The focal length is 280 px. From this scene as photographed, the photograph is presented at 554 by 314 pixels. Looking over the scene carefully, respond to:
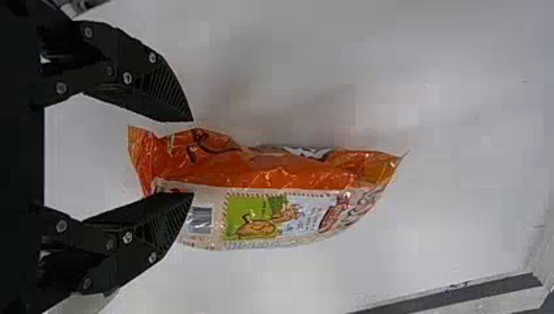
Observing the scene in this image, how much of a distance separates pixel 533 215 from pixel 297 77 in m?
0.412

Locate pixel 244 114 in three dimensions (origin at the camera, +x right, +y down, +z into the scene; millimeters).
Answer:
(-33, -37, 256)

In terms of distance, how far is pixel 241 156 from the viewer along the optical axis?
0.211m

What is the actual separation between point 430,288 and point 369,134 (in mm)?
407

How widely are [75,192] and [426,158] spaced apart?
382mm

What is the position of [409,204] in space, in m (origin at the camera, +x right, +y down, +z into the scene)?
(0.165, 0.063, 0.364)

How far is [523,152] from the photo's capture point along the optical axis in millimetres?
320

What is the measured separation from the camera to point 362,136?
0.286 m

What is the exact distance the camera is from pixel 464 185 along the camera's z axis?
34.9 centimetres

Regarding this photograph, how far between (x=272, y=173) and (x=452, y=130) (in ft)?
0.675

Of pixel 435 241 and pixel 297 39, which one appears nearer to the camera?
pixel 297 39

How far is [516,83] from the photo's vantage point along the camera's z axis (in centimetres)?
26.1

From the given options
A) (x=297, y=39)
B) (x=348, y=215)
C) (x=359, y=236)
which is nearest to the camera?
(x=297, y=39)

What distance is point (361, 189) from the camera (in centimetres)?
22.9

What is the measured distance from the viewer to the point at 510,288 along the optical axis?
240.5 cm

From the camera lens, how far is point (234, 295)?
482 millimetres

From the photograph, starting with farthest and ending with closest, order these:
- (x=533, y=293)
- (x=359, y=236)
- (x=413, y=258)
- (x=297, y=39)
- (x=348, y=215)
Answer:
(x=533, y=293) > (x=413, y=258) > (x=359, y=236) > (x=348, y=215) > (x=297, y=39)

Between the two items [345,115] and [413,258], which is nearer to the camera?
[345,115]

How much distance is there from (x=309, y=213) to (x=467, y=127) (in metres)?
0.193

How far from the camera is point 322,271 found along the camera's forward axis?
0.453 metres

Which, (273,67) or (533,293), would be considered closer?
(273,67)

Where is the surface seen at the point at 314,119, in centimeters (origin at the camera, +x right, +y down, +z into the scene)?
(3.1, -3.4, 26.7)

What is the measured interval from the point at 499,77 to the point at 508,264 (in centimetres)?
40.5
